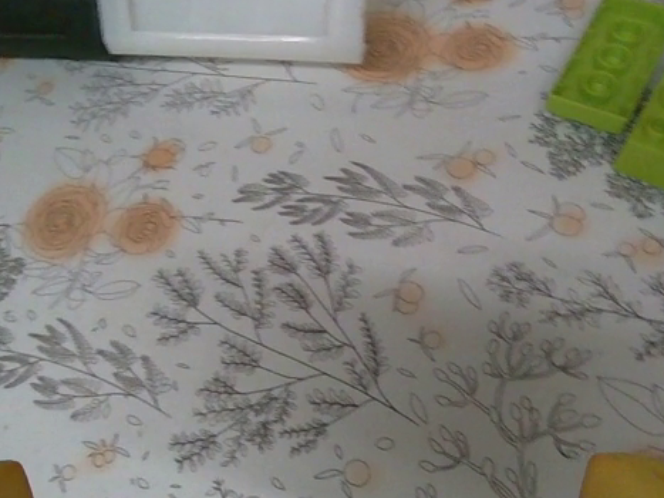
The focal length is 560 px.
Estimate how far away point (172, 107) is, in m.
0.275
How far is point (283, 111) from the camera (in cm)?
26.1
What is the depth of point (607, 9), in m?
0.240
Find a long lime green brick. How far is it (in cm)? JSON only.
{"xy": [600, 87], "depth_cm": 22.7}
